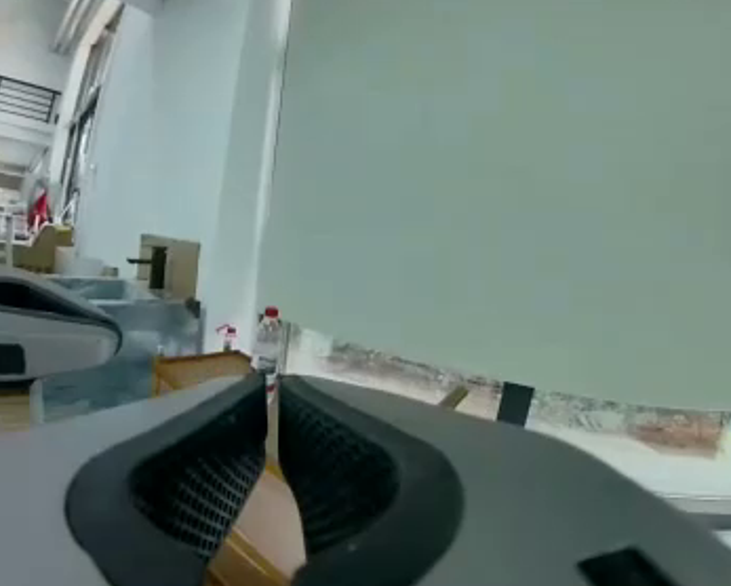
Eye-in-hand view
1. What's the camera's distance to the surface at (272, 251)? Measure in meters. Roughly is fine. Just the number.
1.20
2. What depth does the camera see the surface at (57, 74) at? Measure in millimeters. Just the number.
3507
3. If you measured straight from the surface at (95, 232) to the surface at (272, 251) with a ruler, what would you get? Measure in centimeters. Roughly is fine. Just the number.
175
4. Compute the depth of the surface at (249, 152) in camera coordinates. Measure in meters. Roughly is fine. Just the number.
1.09
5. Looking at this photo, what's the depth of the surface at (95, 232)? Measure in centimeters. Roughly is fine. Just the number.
179
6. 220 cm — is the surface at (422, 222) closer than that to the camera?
yes
